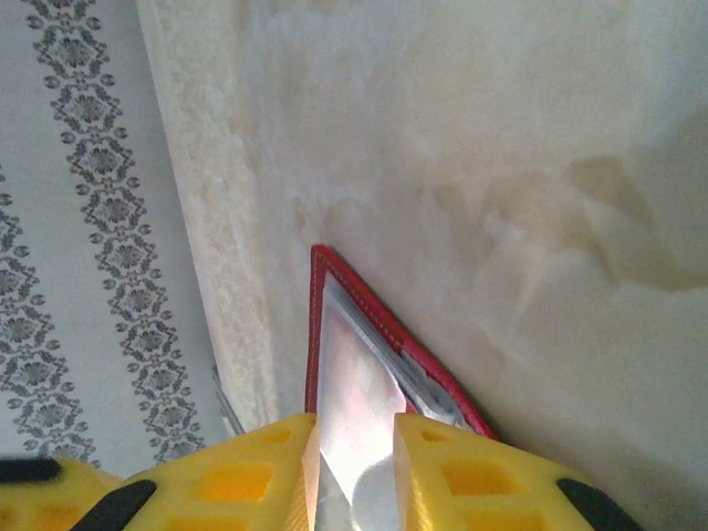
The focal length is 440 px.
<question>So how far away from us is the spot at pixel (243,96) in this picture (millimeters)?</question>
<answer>213 mm</answer>
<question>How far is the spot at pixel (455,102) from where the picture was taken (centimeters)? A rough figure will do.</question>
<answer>9 cm</answer>
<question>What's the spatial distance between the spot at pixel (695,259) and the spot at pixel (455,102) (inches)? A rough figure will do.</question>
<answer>2 in</answer>
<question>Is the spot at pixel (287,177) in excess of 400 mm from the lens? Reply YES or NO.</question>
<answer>NO</answer>
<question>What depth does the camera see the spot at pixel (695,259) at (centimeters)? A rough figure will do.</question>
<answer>6 cm</answer>
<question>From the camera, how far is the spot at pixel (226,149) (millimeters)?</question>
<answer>268 mm</answer>
